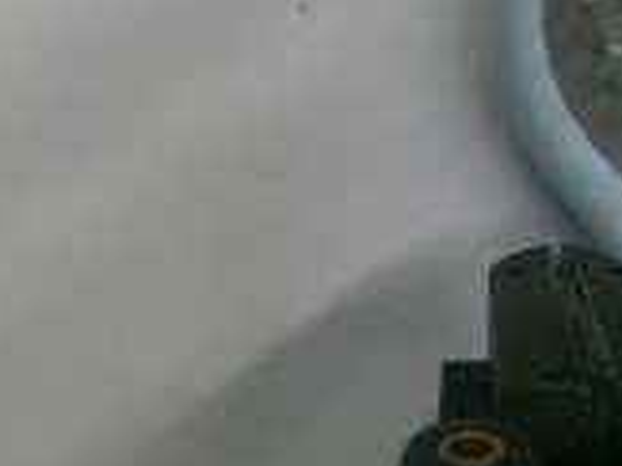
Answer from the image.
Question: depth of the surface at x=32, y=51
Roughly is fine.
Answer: 13 centimeters

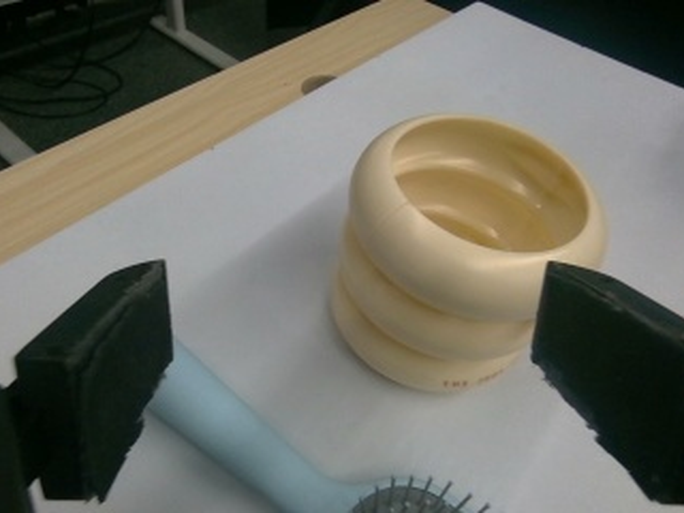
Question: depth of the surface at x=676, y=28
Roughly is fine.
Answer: 53 centimeters

